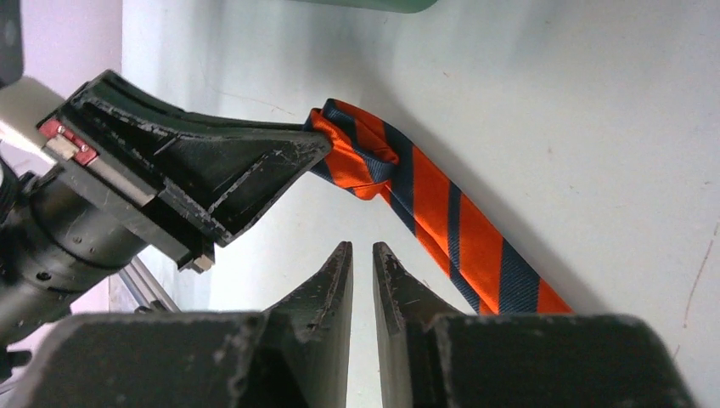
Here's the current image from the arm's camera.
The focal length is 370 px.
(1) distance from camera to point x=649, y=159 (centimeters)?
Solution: 15.2cm
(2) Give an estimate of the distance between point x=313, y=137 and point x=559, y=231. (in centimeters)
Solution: 14.0cm
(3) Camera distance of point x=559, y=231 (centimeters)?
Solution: 17.8cm
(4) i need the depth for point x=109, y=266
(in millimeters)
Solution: 195mm
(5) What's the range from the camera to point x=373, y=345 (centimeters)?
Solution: 26.9cm
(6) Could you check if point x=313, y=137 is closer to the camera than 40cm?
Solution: yes
